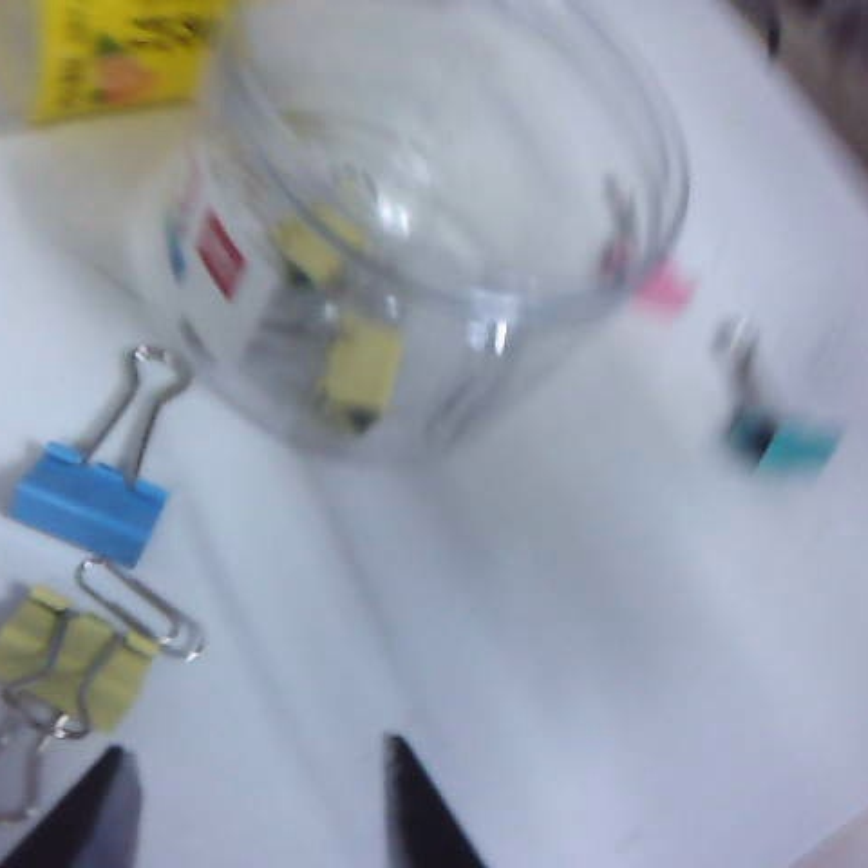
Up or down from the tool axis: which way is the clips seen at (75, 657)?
down
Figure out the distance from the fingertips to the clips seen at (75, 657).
roughly 0.066 m
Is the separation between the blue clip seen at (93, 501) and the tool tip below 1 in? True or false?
false
